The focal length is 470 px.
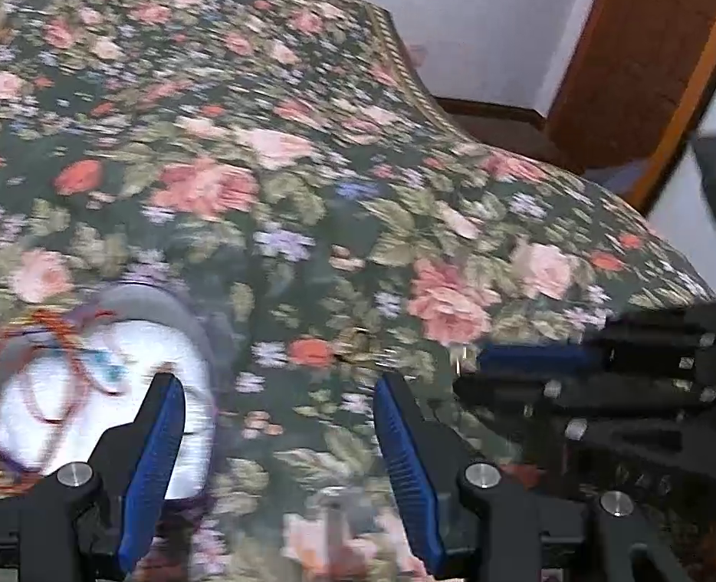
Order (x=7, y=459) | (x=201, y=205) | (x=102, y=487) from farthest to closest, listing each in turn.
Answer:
(x=201, y=205) → (x=7, y=459) → (x=102, y=487)

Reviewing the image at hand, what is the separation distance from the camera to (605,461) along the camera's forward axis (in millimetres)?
120

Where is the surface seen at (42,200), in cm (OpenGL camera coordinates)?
(-18.4, 5.3, -22.9)

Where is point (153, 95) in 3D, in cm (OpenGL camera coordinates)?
(-21.0, 20.7, -43.2)

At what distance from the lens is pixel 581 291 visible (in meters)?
0.27

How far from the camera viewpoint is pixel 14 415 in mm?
140

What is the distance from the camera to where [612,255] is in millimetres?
282

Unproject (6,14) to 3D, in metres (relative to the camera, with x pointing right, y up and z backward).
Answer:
(-0.447, 0.367, -0.409)

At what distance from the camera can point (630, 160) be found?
177.0cm

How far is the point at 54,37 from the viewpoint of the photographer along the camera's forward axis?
0.45 m

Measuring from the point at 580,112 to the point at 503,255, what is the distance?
2.12 meters

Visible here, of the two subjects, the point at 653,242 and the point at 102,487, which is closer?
the point at 102,487

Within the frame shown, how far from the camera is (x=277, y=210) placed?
10.33 inches

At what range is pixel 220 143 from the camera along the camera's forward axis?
296 mm

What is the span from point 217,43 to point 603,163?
192.3 cm

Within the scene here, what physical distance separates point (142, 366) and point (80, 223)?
109mm

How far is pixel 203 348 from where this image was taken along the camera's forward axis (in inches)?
7.11

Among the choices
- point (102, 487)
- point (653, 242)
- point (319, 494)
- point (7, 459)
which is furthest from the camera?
point (653, 242)

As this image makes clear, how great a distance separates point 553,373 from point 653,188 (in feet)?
4.25

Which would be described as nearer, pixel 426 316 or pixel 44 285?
pixel 44 285

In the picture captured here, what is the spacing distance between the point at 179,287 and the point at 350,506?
0.14 meters

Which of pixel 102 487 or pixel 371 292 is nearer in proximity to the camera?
pixel 102 487

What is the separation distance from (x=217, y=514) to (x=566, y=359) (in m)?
0.16
